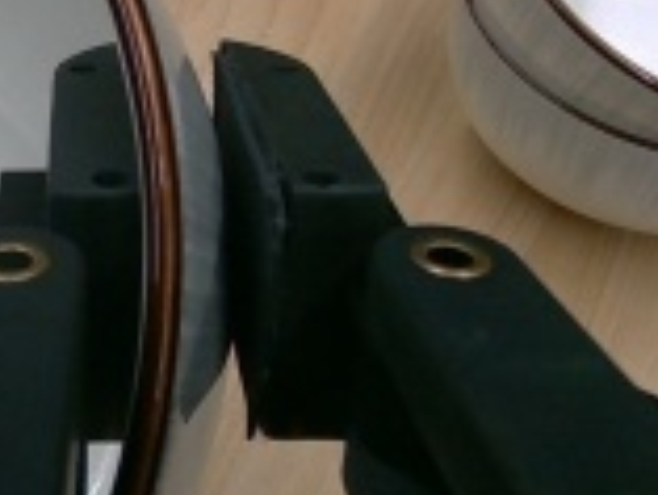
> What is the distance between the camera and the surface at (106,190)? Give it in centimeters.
8.1 centimeters
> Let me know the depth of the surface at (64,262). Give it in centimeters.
7.4 centimeters
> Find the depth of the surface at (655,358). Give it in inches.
10.4 inches
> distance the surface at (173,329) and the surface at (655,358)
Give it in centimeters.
20.7 centimeters
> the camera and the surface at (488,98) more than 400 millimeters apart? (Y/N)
N
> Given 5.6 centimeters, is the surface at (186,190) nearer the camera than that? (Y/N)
N
